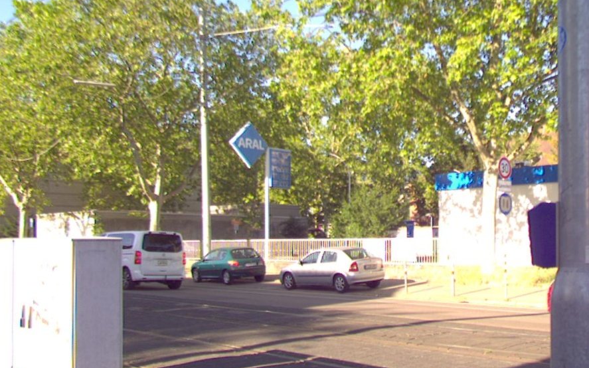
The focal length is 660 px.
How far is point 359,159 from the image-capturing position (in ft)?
186

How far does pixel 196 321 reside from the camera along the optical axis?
478 inches

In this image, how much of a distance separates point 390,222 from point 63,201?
48.3m

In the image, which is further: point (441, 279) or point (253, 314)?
point (441, 279)

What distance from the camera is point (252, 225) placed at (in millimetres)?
54003

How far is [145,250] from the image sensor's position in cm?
2134

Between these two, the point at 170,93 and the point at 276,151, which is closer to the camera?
the point at 276,151

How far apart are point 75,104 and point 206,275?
11390 millimetres

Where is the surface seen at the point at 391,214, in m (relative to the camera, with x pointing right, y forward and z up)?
(5.02, 33.84, -1.54)

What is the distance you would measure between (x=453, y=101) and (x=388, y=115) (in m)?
2.84

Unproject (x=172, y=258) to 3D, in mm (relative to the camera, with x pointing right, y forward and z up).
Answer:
(-3734, 21565, -2307)

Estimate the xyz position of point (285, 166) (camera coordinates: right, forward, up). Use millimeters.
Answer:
(-363, 32911, 794)

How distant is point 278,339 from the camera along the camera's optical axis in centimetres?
938

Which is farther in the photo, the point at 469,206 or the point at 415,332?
the point at 469,206

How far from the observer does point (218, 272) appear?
26654 mm

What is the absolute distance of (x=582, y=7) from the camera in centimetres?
188

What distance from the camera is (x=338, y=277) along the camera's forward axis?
2113 centimetres

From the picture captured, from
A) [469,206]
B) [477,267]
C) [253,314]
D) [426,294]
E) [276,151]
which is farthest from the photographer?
[276,151]

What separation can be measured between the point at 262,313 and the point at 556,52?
1194 cm

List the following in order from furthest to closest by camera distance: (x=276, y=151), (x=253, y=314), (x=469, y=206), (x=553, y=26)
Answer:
(x=276, y=151)
(x=469, y=206)
(x=253, y=314)
(x=553, y=26)

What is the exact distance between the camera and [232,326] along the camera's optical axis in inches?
436

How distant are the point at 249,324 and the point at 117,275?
21.5ft

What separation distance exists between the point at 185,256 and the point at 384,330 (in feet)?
42.5
